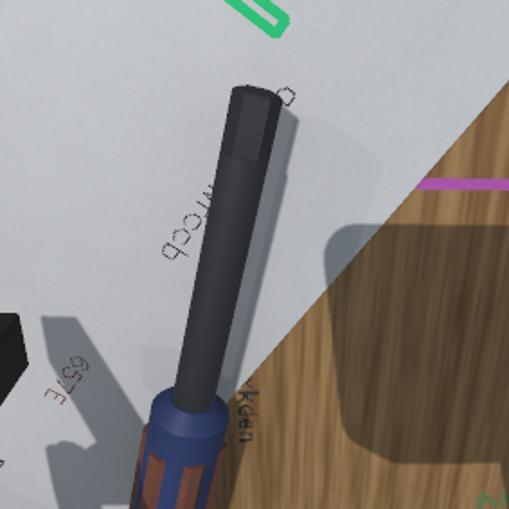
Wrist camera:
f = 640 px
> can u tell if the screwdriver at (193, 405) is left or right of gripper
left
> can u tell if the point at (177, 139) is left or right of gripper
left
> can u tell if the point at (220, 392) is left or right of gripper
left
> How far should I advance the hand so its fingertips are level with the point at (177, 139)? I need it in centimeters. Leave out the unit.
1.5
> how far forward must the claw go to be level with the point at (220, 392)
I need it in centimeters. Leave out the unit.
1.6
